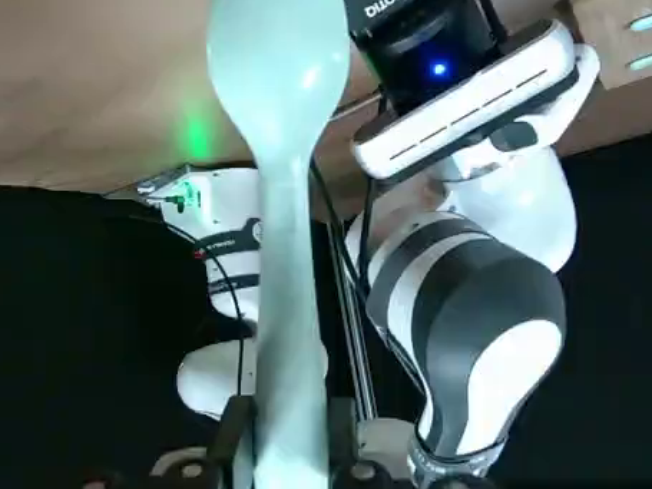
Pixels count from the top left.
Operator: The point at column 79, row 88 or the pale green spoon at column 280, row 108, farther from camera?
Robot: The point at column 79, row 88.
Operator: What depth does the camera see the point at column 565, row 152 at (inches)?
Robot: About 48.7 inches.
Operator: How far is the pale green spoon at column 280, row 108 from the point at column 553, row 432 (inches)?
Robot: About 52.5 inches.
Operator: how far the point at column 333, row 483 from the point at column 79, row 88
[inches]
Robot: About 22.6 inches.
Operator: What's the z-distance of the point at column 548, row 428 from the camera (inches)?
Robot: About 50.5 inches.
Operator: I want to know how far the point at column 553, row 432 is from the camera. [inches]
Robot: About 50.3 inches.
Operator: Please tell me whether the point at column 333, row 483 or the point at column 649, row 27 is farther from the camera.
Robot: The point at column 649, row 27.
